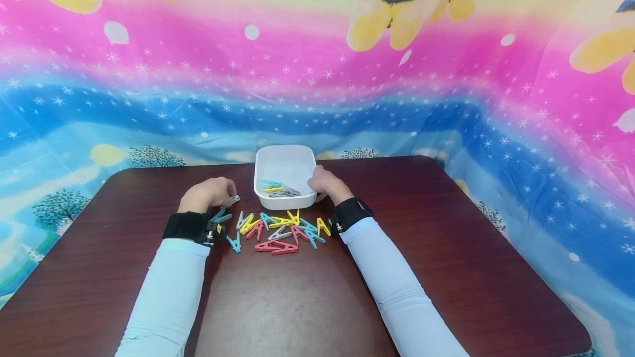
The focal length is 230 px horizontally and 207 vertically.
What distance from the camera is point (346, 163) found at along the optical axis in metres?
0.794

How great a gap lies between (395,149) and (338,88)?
1.100 feet

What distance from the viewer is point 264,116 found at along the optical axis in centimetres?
59.4

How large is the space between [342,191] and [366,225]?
0.292 feet

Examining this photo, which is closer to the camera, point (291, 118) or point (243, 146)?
point (291, 118)

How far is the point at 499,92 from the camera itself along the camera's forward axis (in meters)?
0.564

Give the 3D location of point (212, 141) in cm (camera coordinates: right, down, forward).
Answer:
(-27.8, -11.3, 63.9)

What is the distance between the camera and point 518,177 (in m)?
0.523

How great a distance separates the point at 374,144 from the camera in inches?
29.70

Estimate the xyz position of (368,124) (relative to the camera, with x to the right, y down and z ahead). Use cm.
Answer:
(16.3, -17.9, 69.9)

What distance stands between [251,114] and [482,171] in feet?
2.030

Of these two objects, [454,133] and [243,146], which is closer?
[243,146]

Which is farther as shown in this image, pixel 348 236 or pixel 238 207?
pixel 238 207

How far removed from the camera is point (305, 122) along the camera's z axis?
62.1 centimetres

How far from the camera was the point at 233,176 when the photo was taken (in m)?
0.685

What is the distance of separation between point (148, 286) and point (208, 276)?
0.123 meters

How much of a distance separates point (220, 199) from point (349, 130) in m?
0.412

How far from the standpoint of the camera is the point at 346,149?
2.475 feet

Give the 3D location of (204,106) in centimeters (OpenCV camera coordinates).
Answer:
(-27.2, -20.1, 58.3)

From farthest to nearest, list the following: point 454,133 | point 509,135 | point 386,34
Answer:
point 454,133
point 509,135
point 386,34

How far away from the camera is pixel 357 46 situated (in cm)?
46.9

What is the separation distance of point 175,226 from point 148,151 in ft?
1.242

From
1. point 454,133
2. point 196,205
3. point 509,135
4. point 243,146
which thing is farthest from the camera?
point 454,133
